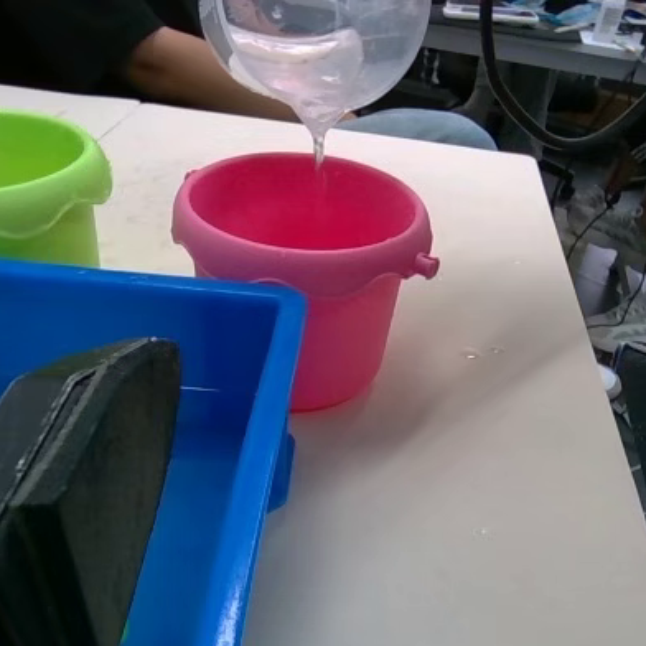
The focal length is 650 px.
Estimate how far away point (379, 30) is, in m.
0.269
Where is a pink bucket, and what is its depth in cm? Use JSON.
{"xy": [337, 234], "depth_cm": 34.8}
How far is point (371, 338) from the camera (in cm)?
30.9
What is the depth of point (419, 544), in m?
0.263
